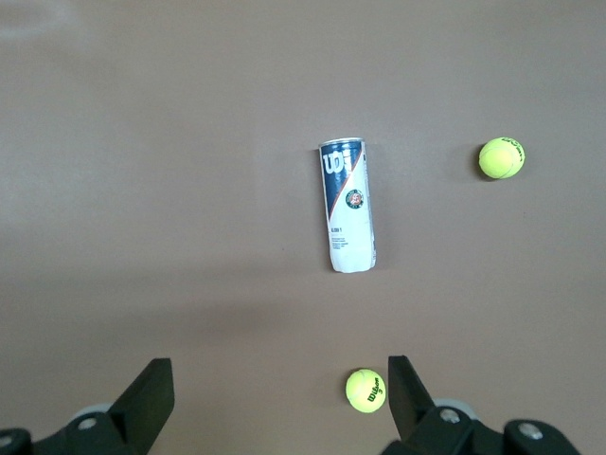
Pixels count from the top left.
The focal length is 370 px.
1. For the log: distance between pixel (59, 45) and pixel (135, 410)?
1) 34.6 centimeters
2) 72.5 centimeters
2) 72.5 centimeters
2. Please report the distance between the lens and pixel (135, 410).
1) 5.5 centimeters
2) 11.6 centimeters
3) 2.6 centimeters
2) 11.6 centimeters
3. Where along the depth axis is pixel (132, 391), counting from the camera?
1) 12.0 centimeters
2) 22.3 centimeters
3) 3.5 centimeters
4) 6.5 centimeters
1) 12.0 centimeters
4. Distance, pixel (361, 261) to pixel (132, 391)?
1) 30.0 centimeters
2) 48.3 centimeters
2) 48.3 centimeters
5. How far does pixel (361, 261) lie from the point of view of this shot?
1) 17.8 centimeters
2) 32.2 centimeters
3) 105.0 centimeters
4) 58.1 centimeters
4) 58.1 centimeters
